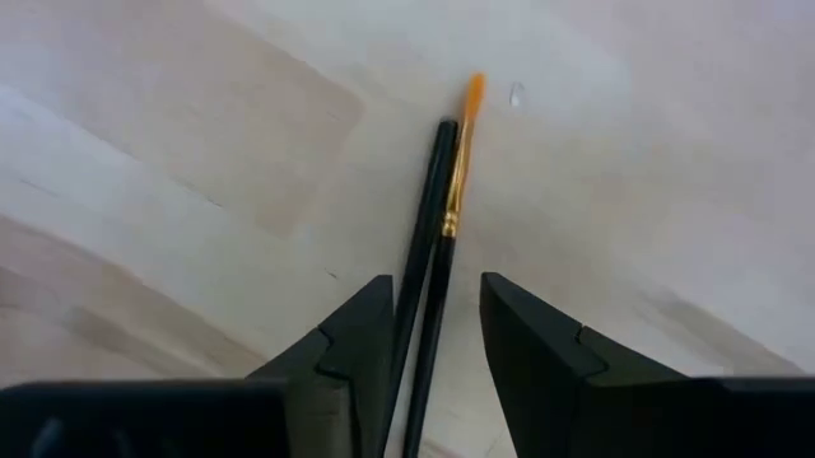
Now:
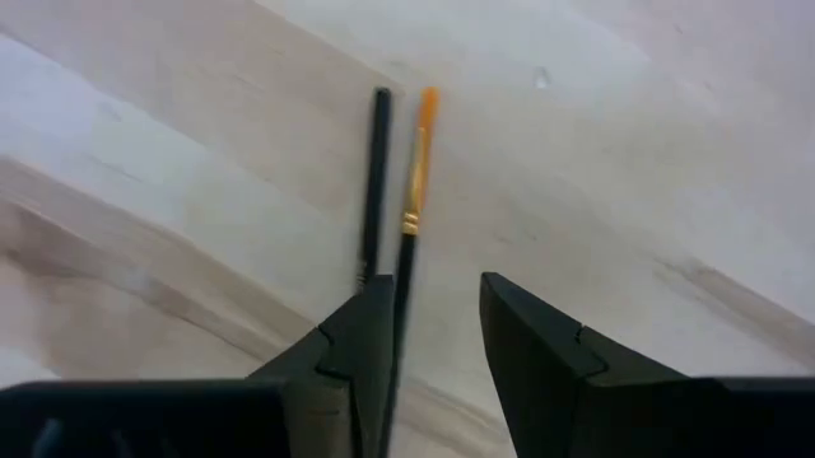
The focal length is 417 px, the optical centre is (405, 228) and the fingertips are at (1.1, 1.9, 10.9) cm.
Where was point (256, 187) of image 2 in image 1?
[199, 210]
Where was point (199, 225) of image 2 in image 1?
[126, 248]
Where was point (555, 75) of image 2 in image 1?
[533, 92]
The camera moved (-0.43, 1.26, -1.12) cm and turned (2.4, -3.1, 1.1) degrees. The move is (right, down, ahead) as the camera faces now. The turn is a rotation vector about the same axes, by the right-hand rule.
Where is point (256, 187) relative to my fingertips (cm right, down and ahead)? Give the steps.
Same point in image 1: (199, 210)
Lens distortion: small
With the camera's turn undone = (199, 210) rotated by (-2.4, 3.1, -1.1) degrees = (226, 231)
Disparity in y = 231 − 187 = 44 px
Pixels from centre = 231 − 228 = 3 px
Depth = (focal length × move down − pixels from centre × move ahead) / disparity = (417 × 1.26 − 3 × (-1.12)) / 44 = (525.42 − (-3.36)) / 44 = 528.78 / 44 = 12.0 cm
Right of the camera = (x − centre x) × depth / focal length = (256 − 405) × 12.0 / 417 = -4.3 cm
Down from the camera = (y − centre y) × depth / focal length = (187 − 228) × 12.0 / 417 = -1.2 cm
Offset = (right, down, depth) − fingertips = (-4.3, -1.2, 12.0) − (1.1, 1.9, 10.9) = (-5.4, -3.1, 1.1) cm
Between the fingers? no
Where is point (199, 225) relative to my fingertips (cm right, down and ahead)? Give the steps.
Same point in image 1: (126, 248)
Lens distortion: small
With the camera's turn undone = (126, 248) rotated by (-2.4, 3.1, -1.1) degrees = (157, 270)
Disparity in y = 270 − 225 = 45 px
Pixels from centre = 270 − 228 = 42 px
Depth = (focal length × move down − pixels from centre × move ahead) / disparity = (417 × 1.26 − 42 × (-1.12)) / 45 = (525.42 − (-47.04)) / 45 = 572.46 / 45 = 12.7 cm
Right of the camera = (x − centre x) × depth / focal length = (199 − 405) × 12.7 / 417 = -6.3 cm
Down from the camera = (y − centre y) × depth / focal length = (225 − 228) × 12.7 / 417 = -0.1 cm
Offset = (right, down, depth) − fingertips = (-6.3, -0.1, 12.7) − (1.1, 1.9, 10.9) = (-7.4, -2.0, 1.8) cm
Between the fingers? no
